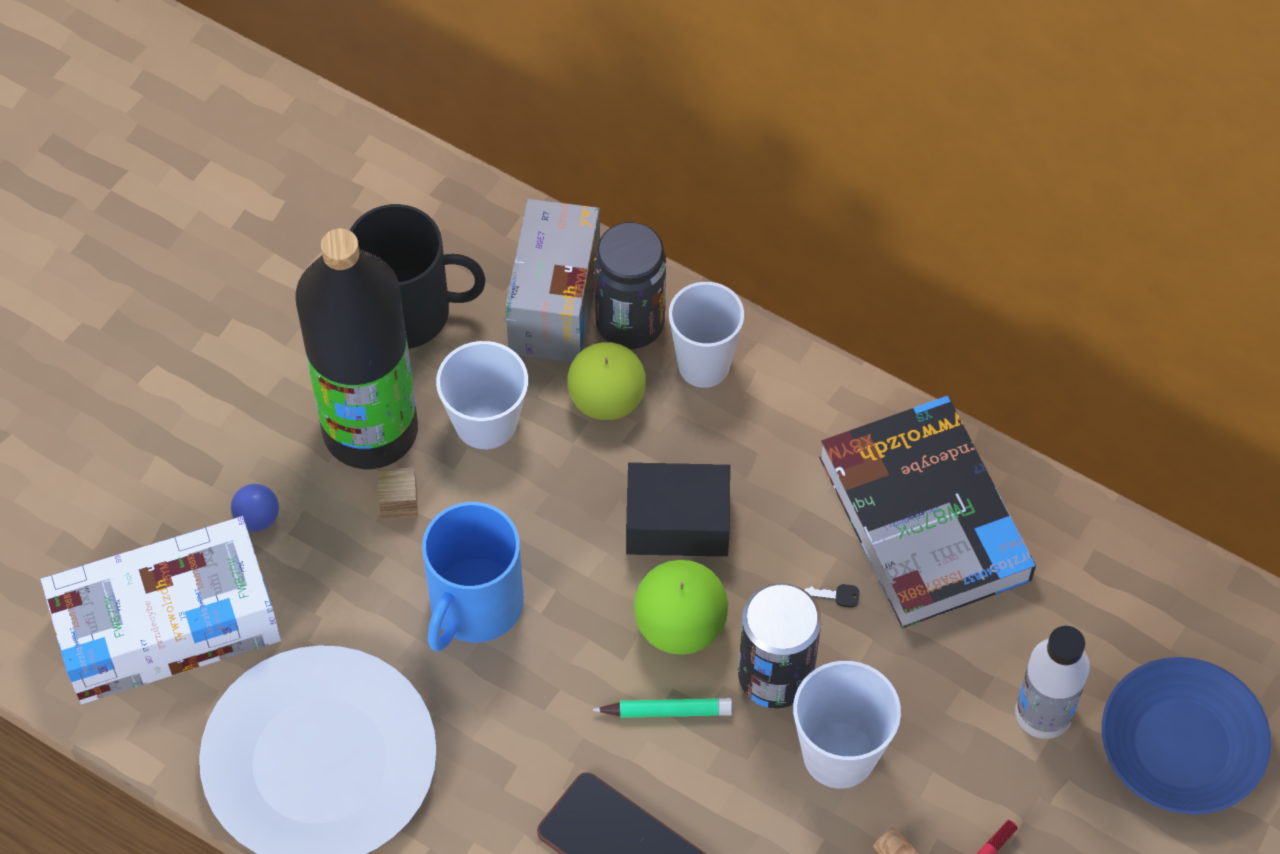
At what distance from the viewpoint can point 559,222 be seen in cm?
258.2

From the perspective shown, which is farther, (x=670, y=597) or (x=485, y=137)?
(x=485, y=137)

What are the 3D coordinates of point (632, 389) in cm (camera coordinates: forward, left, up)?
(253.8, 0.7, 3.4)

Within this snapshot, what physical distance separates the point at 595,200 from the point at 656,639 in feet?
2.33

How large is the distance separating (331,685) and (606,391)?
1.177 ft

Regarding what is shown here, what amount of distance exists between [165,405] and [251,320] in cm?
11.6

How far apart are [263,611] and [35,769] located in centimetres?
107.1

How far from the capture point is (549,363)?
8.564 feet

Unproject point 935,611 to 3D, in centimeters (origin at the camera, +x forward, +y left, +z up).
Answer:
(248.3, -26.0, -16.2)

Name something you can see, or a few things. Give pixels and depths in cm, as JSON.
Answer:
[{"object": "mug", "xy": [472, 574], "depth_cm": 250.2}]

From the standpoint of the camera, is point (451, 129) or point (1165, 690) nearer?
point (1165, 690)

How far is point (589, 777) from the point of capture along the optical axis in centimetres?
240.6

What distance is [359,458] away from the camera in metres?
2.54

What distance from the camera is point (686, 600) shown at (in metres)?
2.41

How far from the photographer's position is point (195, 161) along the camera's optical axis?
271.7 cm

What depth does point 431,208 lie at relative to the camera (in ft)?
8.83

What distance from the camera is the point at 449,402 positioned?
254.7 cm

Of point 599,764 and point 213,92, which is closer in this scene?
point 599,764
